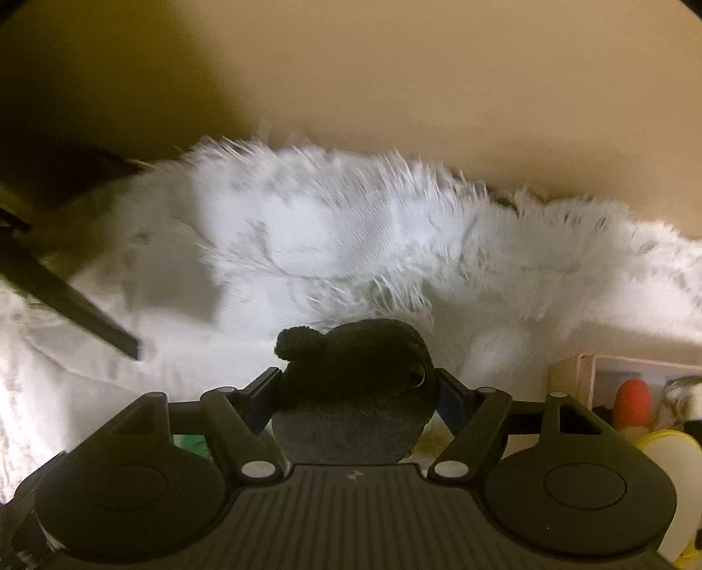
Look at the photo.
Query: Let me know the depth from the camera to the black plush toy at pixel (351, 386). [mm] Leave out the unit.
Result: 109
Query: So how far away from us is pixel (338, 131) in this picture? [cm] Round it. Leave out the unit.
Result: 14
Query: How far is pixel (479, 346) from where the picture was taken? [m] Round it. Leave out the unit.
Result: 0.21
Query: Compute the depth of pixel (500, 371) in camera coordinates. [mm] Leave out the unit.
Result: 212
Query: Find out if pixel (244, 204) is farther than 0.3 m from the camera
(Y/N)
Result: N.
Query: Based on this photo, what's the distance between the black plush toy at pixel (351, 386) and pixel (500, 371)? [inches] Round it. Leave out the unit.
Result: 6
